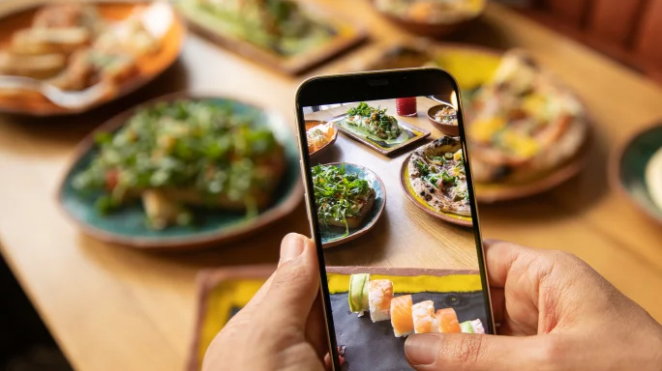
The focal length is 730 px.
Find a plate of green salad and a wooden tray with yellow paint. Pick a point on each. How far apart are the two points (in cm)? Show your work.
Plate of green salad: pixel (183, 174), depth ≈ 77.5 cm
Wooden tray with yellow paint: pixel (243, 288), depth ≈ 68.9 cm
Offset across the image ≈ 14.5 cm
Depth offset = 77.5 − 68.9 = 8.6 cm
Straight-line distance = √(offset across the image² + depth offset²) = √(14.5² + 8.6²) = 16.9 cm
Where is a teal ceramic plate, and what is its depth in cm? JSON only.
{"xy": [206, 219], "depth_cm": 78.5}
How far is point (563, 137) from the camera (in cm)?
87.5
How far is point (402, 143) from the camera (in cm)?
44.7
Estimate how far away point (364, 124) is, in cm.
44.3
